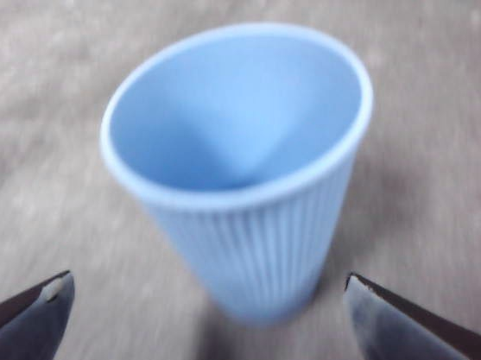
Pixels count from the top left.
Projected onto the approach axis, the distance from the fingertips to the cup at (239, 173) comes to 6.1 cm.
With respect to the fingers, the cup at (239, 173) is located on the right.
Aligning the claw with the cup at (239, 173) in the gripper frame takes 1.3 cm to the right and 2.1 cm up.
